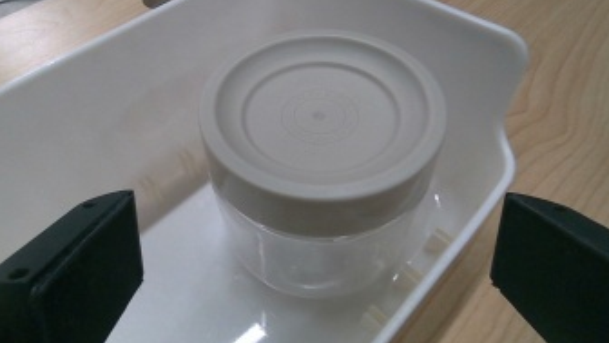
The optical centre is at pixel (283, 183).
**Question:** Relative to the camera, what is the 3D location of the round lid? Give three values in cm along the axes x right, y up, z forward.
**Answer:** [1.4, 2.5, 13.2]

